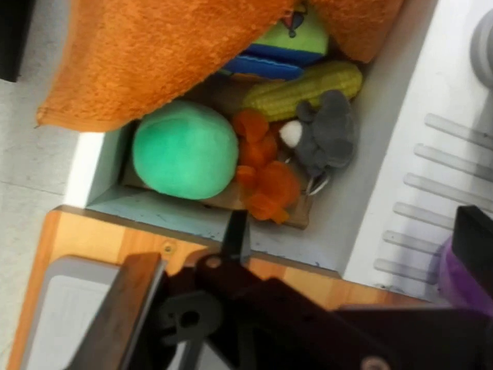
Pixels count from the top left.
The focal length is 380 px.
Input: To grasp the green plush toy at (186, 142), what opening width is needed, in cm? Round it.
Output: 7 centimeters
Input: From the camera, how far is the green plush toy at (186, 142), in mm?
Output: 228 millimeters
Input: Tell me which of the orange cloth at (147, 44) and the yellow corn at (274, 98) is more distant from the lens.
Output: the yellow corn
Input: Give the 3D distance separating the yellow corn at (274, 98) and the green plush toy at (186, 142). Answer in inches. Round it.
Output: 3 inches
